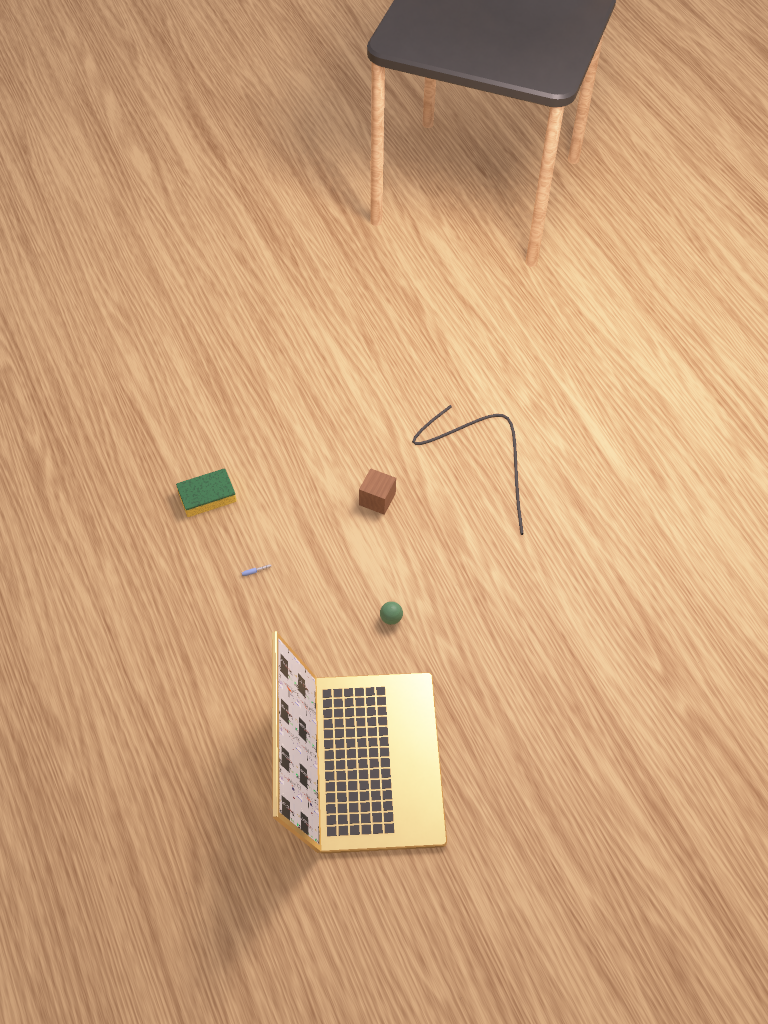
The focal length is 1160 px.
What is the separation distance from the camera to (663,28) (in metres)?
3.163

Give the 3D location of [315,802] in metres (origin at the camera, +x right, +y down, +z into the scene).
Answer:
(-0.113, 0.479, 1.907)

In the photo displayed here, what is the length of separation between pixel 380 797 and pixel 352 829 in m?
0.071

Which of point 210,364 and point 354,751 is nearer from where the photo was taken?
point 354,751

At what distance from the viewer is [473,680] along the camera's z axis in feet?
6.796

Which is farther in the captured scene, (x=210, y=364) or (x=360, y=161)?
(x=360, y=161)

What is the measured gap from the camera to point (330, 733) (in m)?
1.997

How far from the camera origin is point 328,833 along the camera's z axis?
1.900m

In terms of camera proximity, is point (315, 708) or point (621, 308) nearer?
point (315, 708)

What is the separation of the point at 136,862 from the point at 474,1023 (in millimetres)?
592

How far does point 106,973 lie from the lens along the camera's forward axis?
1.787 metres

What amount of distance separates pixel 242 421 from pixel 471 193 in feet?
2.833

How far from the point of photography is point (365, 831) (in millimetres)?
1903

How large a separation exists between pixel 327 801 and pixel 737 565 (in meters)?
0.906

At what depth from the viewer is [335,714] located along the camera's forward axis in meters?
2.017

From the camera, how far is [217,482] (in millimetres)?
2264

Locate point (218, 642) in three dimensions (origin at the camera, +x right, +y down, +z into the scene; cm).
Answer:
(-30.2, 23.8, 210.6)
